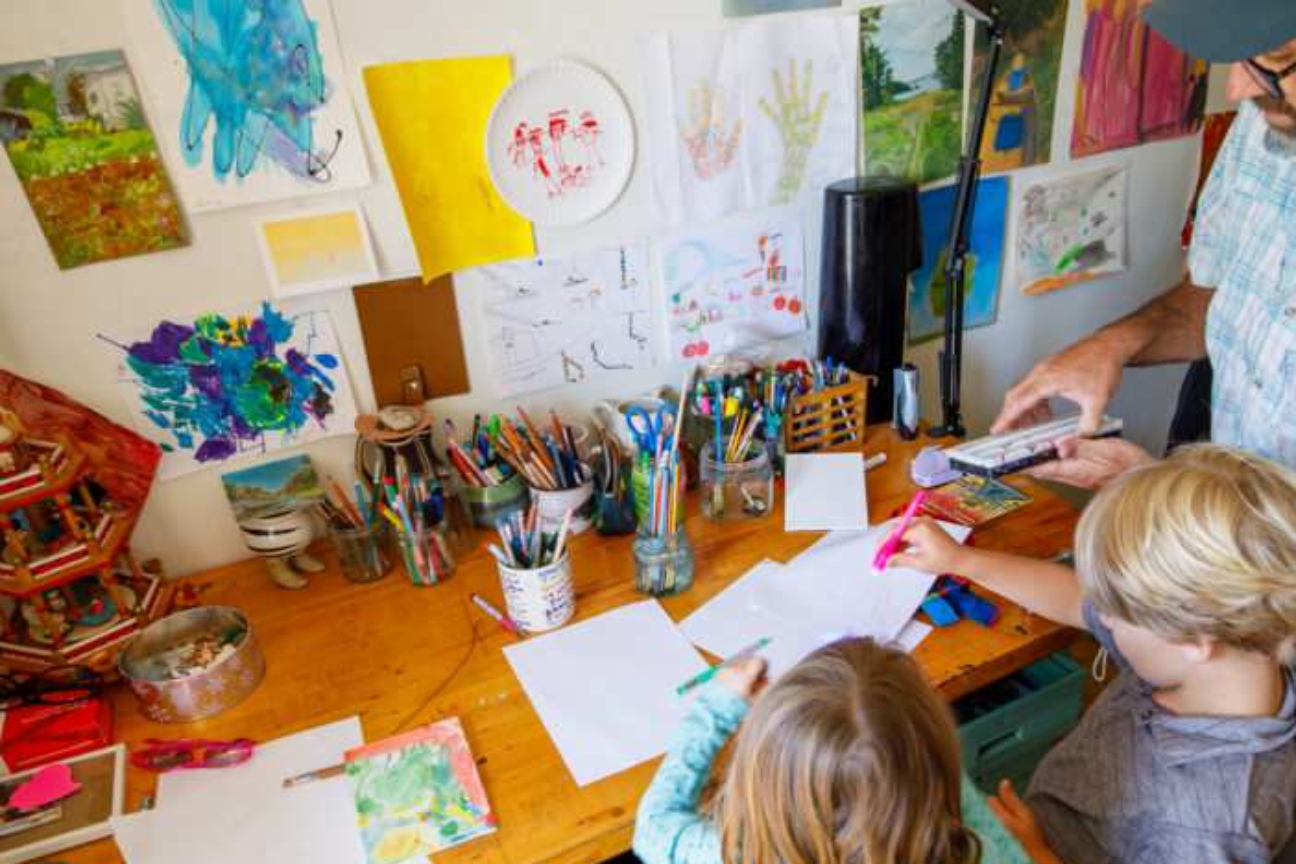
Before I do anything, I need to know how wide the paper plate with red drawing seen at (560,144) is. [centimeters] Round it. around 21 cm
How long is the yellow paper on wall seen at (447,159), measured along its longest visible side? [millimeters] around 261 mm
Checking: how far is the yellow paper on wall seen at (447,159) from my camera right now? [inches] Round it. around 55 in
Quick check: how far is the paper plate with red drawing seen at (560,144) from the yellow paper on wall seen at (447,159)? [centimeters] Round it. around 15 cm
